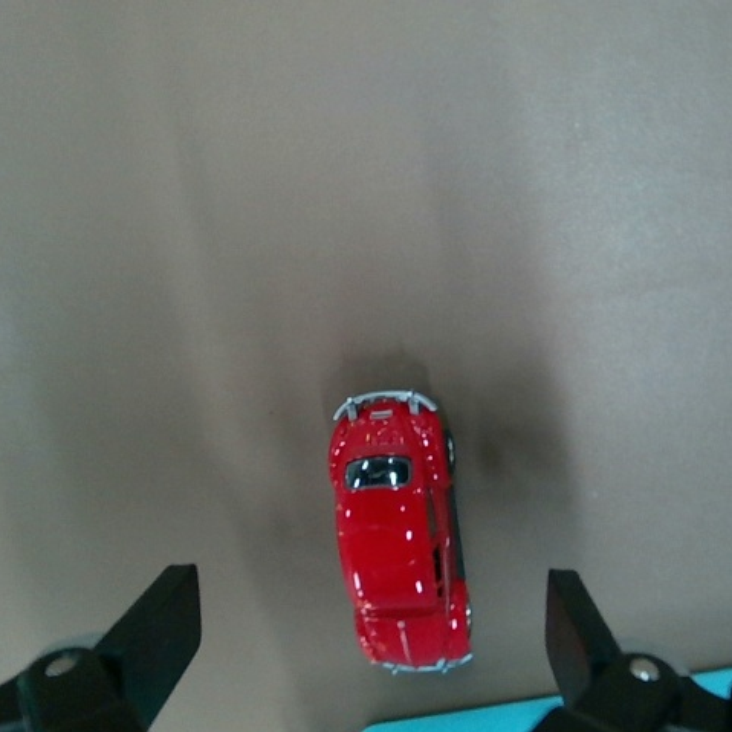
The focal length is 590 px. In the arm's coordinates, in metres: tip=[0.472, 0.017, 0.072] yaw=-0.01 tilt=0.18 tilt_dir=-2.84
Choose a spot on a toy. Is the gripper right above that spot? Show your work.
Toy: at (391, 450)
Going straight down, the gripper lands at: (405, 521)
Error right in the picture ≈ -0.006 m
Error up in the picture ≈ 0.023 m
Picture right, in the arm's axes = (cos(yaw), sin(yaw)) = (cos(-0.01), sin(-0.01)) = (1.000, -0.010)
Picture up, in the arm's axes = (-sin(yaw), cos(yaw)) = (0.010, 1.000)
Move = error right * picture right + error up * picture up = -0.006 * (1.000, -0.010) + 0.023 * (0.010, 1.000) = (-0.006, 0.023) m
New position = tip + move = (0.472, 0.017) + (-0.006, 0.023) = (0.466, 0.040) m
Length of the move = sqrt((-0.006)^2 + 0.023^2) = 0.024 m
Lined up (within 0.02 m)? 0.024 >= 0.02, so no
